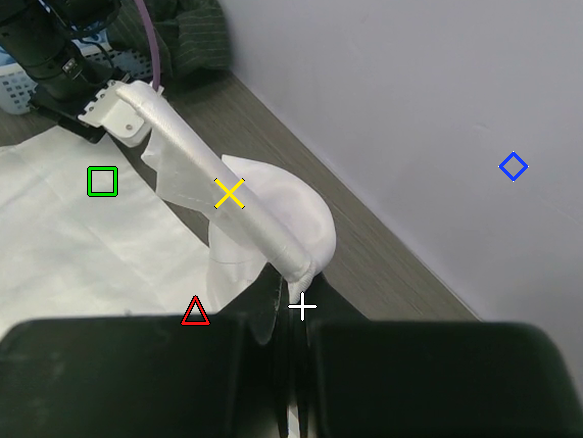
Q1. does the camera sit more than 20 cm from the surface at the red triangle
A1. yes

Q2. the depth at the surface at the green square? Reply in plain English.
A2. The distance between the lens and the surface at the green square is 53.8 cm.

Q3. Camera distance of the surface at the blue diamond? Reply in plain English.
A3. The camera sees the surface at the blue diamond at a depth of 39.1 cm.

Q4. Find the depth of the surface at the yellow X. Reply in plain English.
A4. The z-distance from the camera to the surface at the yellow X is 10.5 cm.

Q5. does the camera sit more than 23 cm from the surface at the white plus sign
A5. no

